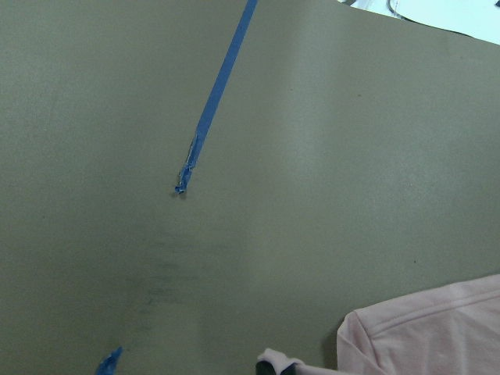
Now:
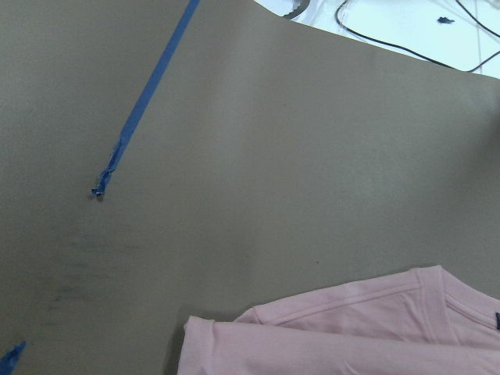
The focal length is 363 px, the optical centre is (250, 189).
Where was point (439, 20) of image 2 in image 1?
[496, 5]
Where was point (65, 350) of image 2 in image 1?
[162, 356]
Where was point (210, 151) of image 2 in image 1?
[289, 145]
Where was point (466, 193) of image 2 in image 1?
out of view
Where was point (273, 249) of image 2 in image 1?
[367, 247]
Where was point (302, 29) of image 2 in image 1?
[368, 16]
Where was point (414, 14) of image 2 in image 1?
out of view
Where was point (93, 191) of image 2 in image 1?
[176, 188]
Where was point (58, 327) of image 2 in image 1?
[154, 332]
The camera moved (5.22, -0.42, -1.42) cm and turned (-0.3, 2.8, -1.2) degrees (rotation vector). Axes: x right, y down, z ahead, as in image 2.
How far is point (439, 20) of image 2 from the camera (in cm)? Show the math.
Same point in image 1: (496, 5)
Lens distortion: small
With the camera's turn undone = (496, 5) rotated by (0.3, -2.8, 1.2) degrees = (475, 13)
Parallax in x = 475 - 439 = 36 px
Pixels from centre = 475 - 250 = 225 px
Depth = (focal length * move right - pixels from centre * move ahead) / parallax = (363 * 5.22 - 225 * (-1.42)) / 36 = (1894.86 - (-319.5)) / 36 = 2214.36 / 36 = 61.5 cm
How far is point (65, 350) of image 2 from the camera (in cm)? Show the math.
Same point in image 1: (162, 356)
Lens distortion: small
With the camera's turn undone = (162, 356) rotated by (0.3, -2.8, 1.2) degrees = (140, 354)
Parallax in x = 140 - 65 = 75 px
Pixels from centre = 140 - 250 = -110 px
Depth = (focal length * move right - pixels from centre * move ahead) / parallax = (363 * 5.22 - (-110) * (-1.42)) / 75 = (1894.86 - 156.2) / 75 = 1738.66 / 75 = 23.2 cm
